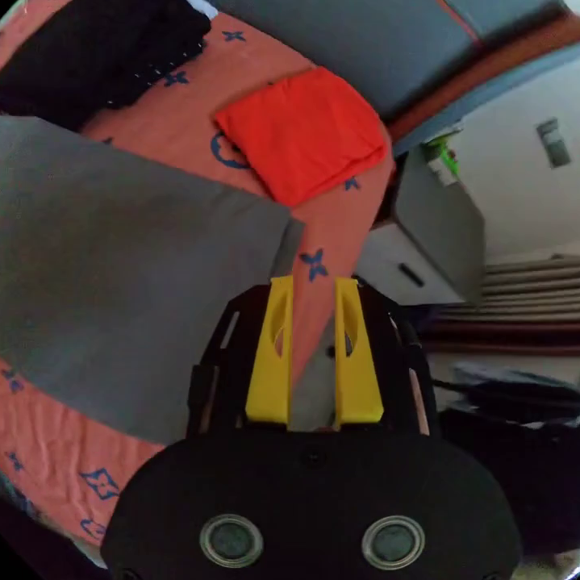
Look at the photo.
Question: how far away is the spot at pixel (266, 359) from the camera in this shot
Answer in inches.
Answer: around 3.0 in

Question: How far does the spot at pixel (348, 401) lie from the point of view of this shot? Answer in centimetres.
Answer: around 6.3 cm

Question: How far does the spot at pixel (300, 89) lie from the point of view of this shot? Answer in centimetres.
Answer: around 30.7 cm

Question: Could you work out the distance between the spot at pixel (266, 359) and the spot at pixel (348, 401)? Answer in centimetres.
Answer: around 3.0 cm

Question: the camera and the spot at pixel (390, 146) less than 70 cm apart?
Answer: yes

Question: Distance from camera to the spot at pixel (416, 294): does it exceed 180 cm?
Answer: no

